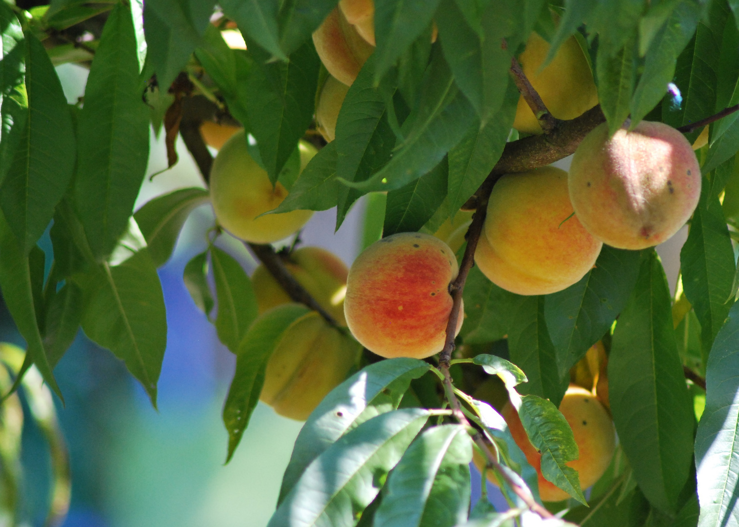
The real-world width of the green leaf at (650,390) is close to 4 centimeters.
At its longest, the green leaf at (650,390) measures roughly 14 centimeters.
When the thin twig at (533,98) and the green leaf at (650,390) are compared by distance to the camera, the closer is the thin twig.
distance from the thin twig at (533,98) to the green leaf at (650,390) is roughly 19 centimeters
